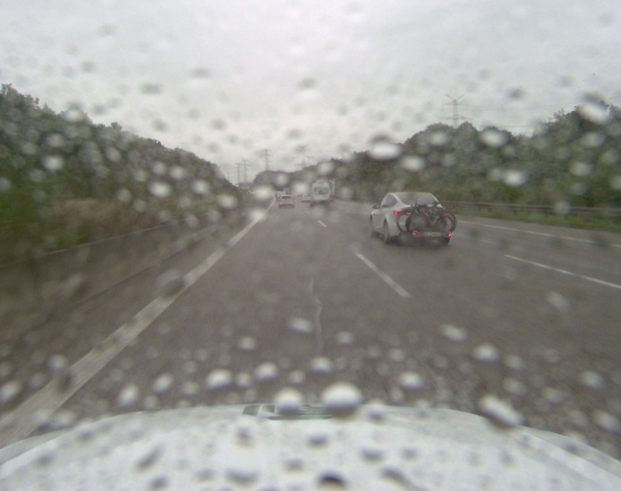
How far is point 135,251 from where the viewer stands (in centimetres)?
1109

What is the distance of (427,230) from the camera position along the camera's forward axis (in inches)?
594

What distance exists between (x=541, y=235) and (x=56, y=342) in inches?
733

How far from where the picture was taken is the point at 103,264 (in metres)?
9.15

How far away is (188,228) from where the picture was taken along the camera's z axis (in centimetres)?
1711

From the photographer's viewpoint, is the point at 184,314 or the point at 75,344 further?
the point at 184,314

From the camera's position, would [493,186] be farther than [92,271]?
Yes

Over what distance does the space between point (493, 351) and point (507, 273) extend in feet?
19.2

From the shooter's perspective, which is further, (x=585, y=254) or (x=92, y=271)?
(x=585, y=254)

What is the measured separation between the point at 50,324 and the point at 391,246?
1148 cm

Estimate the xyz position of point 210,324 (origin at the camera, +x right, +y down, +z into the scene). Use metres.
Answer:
(-1.23, 0.92, 6.87)

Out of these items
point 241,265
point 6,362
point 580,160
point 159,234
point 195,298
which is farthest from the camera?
point 580,160

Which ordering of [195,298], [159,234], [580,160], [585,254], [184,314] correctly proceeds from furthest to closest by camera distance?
[580,160] > [585,254] > [159,234] > [195,298] > [184,314]

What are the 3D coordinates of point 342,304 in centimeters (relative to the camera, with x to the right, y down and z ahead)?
(41, 79, 806)

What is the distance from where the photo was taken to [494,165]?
185ft

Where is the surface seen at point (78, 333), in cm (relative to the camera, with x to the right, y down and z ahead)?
(-266, 97, 641)

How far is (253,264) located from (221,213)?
44.3ft

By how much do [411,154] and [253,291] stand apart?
7693 mm

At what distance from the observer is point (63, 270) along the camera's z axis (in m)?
7.57

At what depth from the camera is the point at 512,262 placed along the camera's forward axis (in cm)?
1291

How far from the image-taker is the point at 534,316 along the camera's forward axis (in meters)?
7.31

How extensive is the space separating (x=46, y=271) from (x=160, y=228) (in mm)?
6387

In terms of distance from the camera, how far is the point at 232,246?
56.2ft
